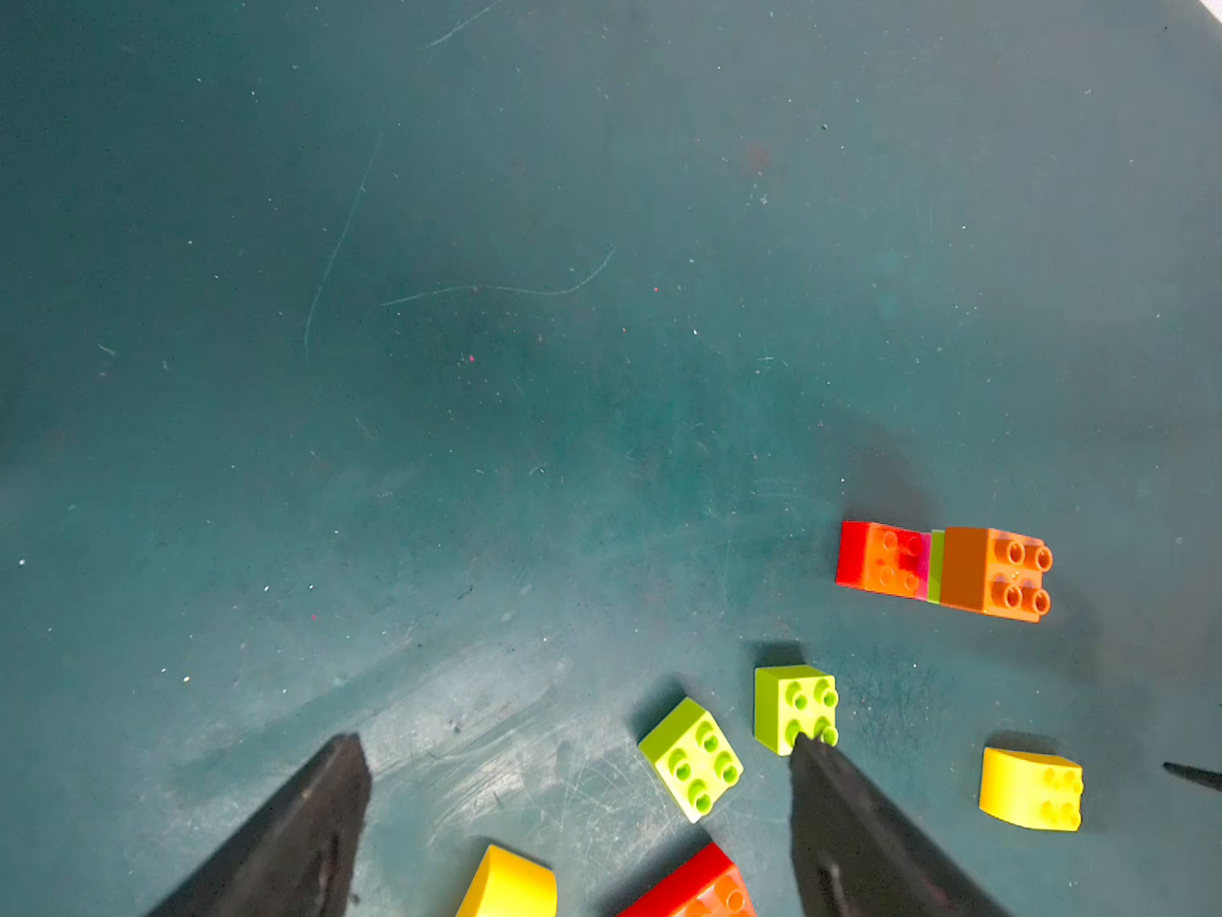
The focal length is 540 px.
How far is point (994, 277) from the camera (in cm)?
32.0
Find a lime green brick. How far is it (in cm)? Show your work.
Location: (690, 755)
Edges: (662, 780), (724, 737)
Span in the image = √((724 - 662)² + (780 - 737)²) = 75 px
Physical span ≈ 3.2 cm
Distance = focal length · physical span / span in the image = 540 · 3.2 / 75 = 23.0 cm
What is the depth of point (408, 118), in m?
0.226
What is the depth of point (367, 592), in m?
0.211
